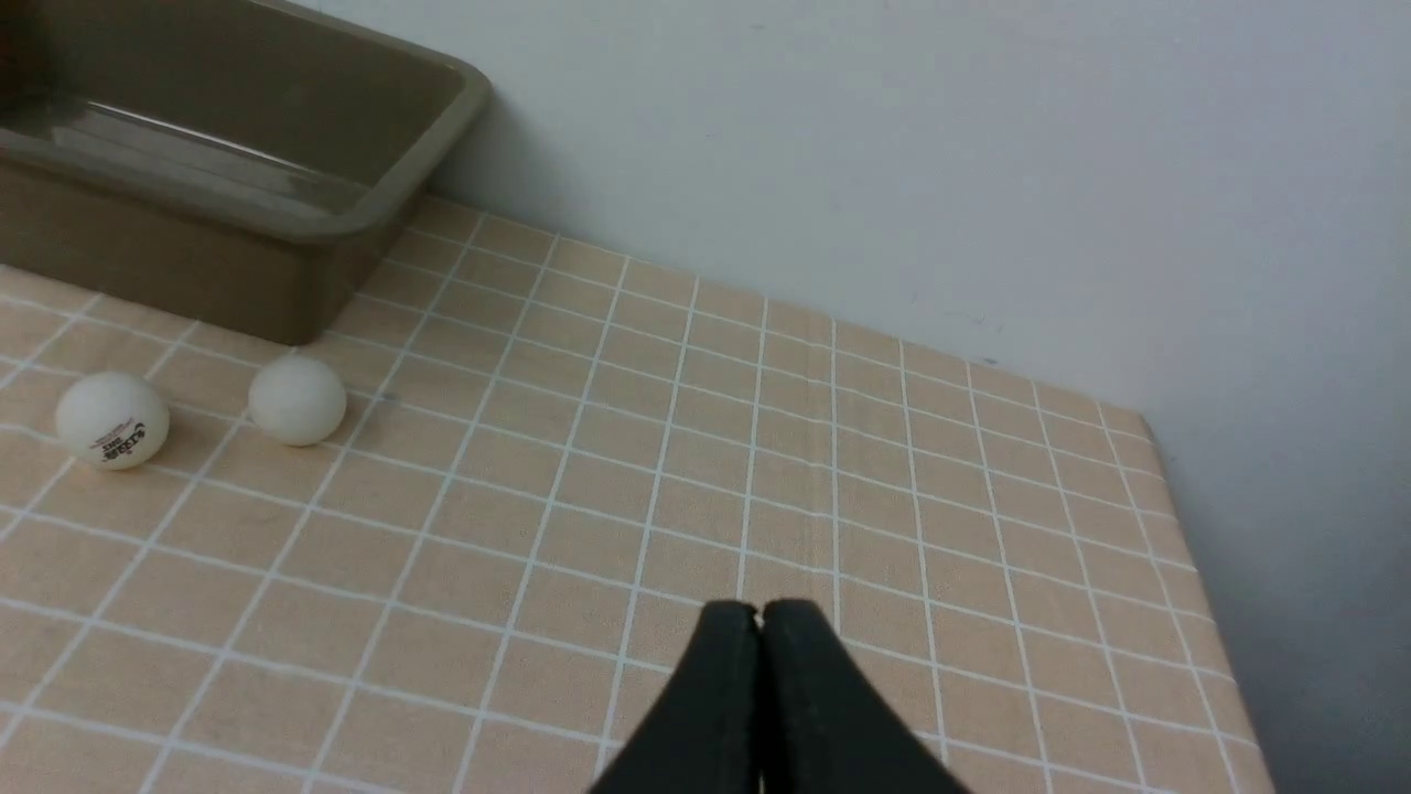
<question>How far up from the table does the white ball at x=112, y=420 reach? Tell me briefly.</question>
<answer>I'd say 3.6 cm.</answer>
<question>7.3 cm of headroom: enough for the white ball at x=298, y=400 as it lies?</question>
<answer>yes</answer>
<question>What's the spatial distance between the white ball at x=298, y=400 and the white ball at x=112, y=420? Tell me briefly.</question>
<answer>Around 6.9 cm.</answer>
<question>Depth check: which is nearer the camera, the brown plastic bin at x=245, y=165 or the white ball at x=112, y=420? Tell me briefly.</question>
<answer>The white ball is closest.</answer>
